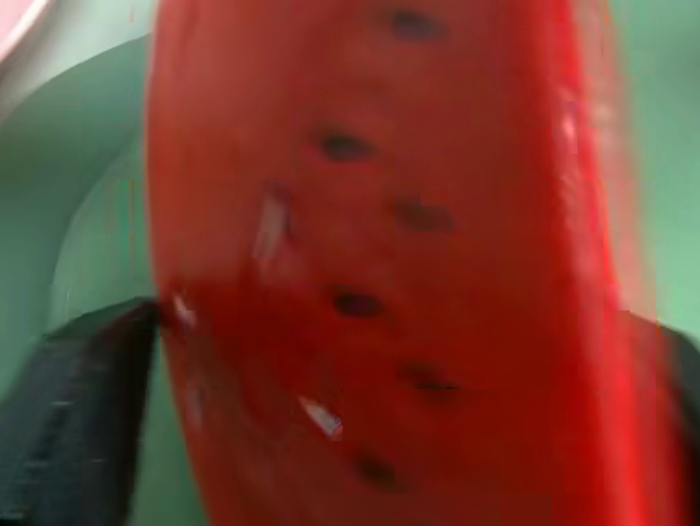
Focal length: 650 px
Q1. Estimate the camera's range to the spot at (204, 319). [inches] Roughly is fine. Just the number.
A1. 3

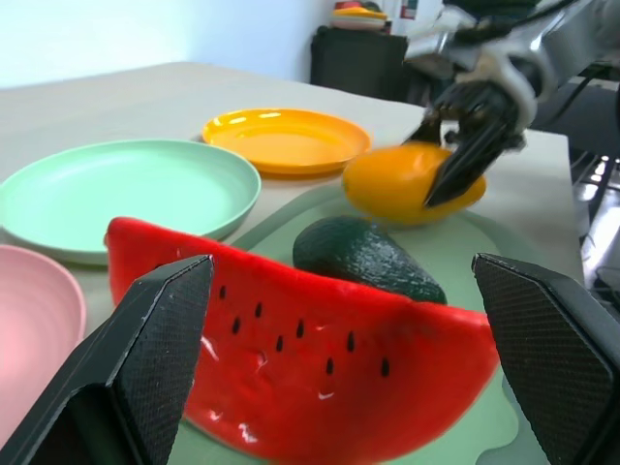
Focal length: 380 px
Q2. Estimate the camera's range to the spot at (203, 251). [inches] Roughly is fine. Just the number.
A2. 6

